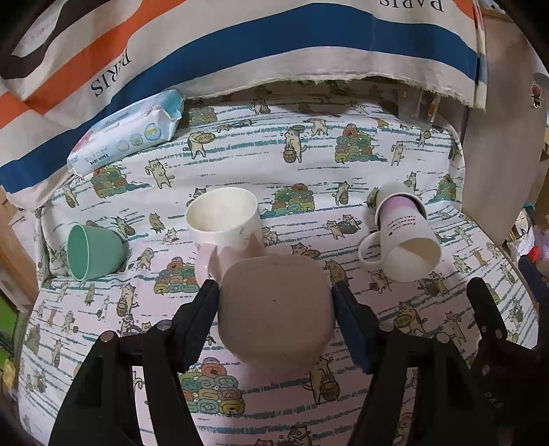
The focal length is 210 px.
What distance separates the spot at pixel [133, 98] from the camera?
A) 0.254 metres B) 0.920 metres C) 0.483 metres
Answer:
A)
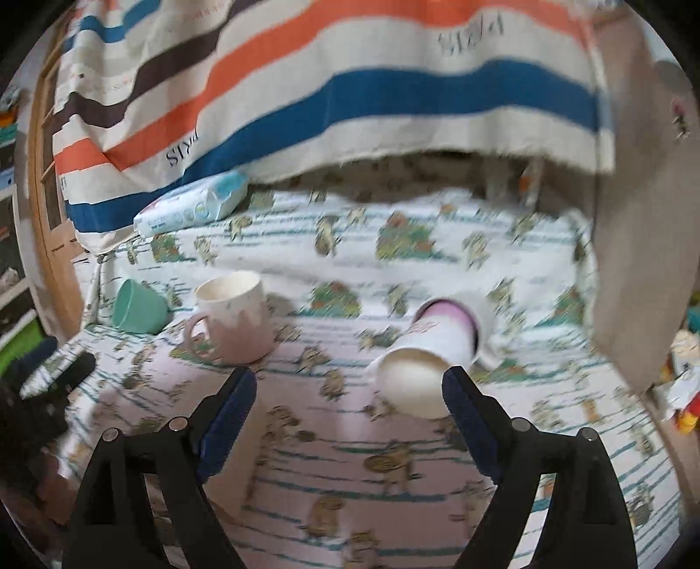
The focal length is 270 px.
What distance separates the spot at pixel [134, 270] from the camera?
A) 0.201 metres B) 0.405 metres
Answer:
B)
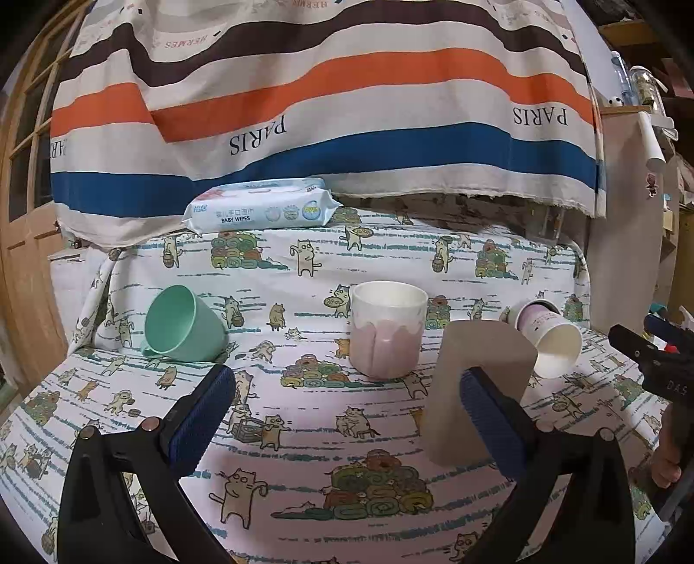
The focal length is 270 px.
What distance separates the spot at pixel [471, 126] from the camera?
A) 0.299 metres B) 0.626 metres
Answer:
A)
